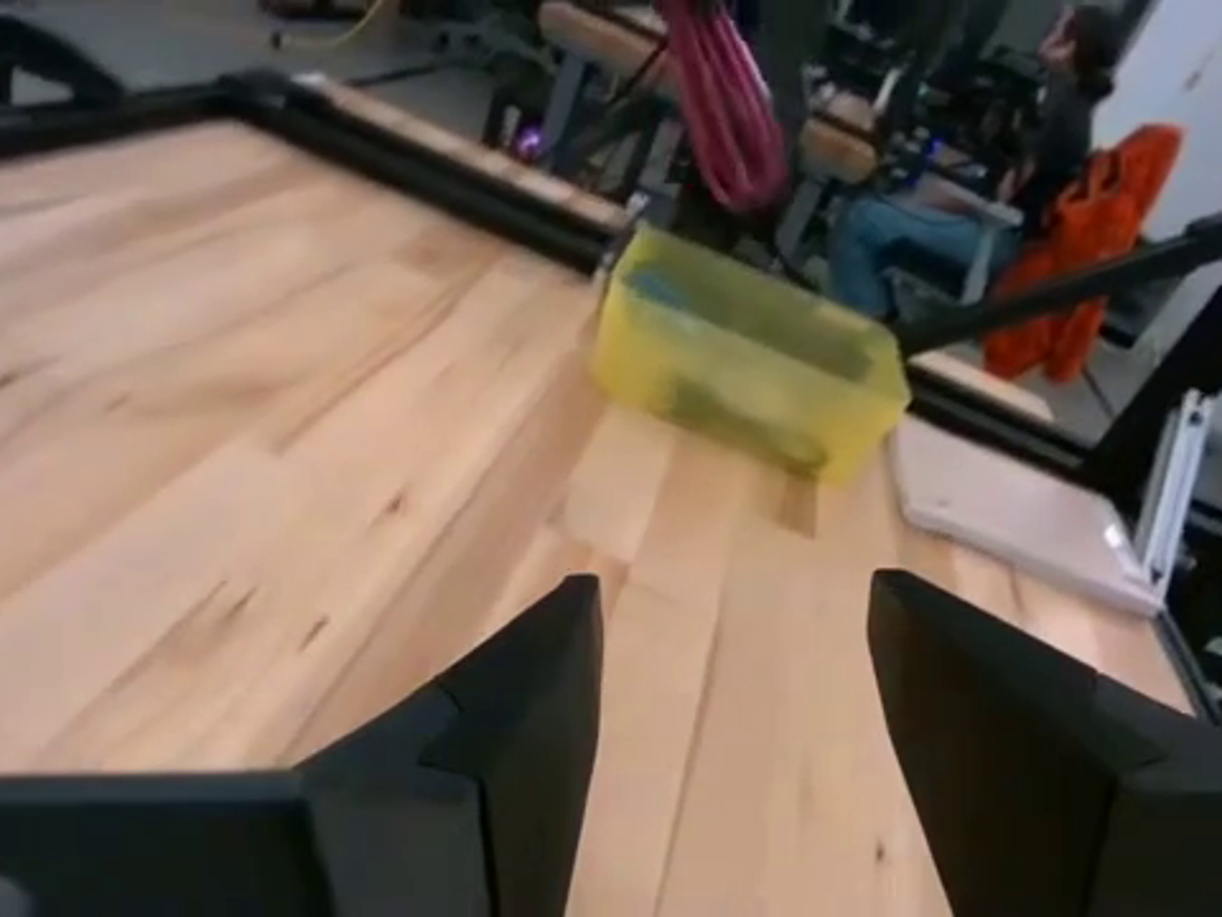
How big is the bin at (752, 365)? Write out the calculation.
True size ≈ 18.3 cm
Edges: (603, 301), (898, 421)
Size in the image = √((898 - 603)² + (421 - 301)²) = 318 px
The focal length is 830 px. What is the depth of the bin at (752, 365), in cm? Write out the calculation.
Depth = focal length × true size / size in the image = 830 × 18.3 / 318 = 47.8 cm
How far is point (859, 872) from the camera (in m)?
0.283
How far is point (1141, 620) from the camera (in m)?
0.508
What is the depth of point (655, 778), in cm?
28.3
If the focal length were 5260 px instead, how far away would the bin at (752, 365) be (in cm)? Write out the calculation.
Depth = focal length × true size / size in the image = 5260 × 18.3 / 318 = 302.7 cm
